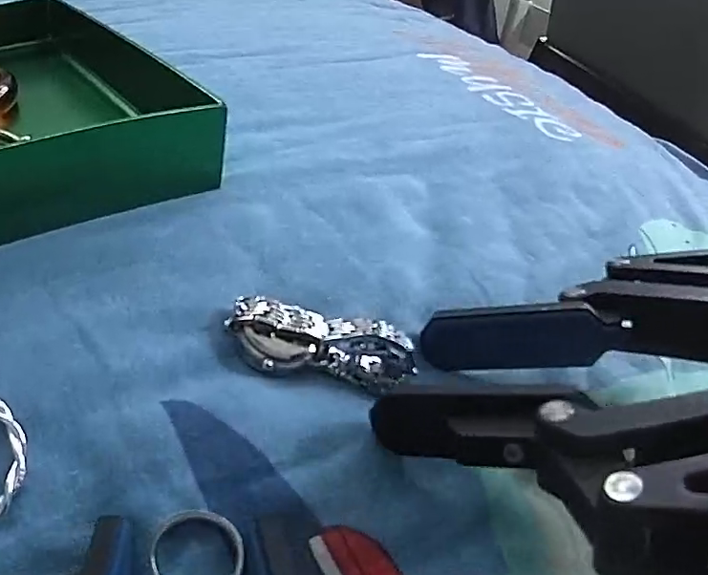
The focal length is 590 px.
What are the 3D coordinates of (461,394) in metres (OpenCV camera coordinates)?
(0.025, 0.023, 0.131)

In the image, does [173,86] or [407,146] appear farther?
[407,146]

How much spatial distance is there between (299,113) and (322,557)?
223 millimetres

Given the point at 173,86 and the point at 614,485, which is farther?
the point at 173,86

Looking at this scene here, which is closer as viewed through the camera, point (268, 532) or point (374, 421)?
point (268, 532)

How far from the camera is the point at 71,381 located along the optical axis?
13.0 centimetres

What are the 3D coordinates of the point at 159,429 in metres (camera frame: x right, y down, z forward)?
(-0.045, 0.033, 0.128)

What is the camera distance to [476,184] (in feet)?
0.883

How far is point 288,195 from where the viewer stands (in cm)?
21.9

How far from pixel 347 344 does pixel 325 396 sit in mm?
17

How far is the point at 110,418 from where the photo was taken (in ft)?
0.412

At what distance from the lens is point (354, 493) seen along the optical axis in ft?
0.429

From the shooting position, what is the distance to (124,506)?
0.364ft

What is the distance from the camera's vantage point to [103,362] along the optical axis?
0.137 meters

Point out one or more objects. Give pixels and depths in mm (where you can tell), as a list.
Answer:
- blue bedspread (390, 194): 239 mm
- green tray (46, 184): 163 mm
- plain silver ring (196, 557)

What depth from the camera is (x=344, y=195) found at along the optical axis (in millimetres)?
229

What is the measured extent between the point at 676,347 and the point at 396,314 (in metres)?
0.087
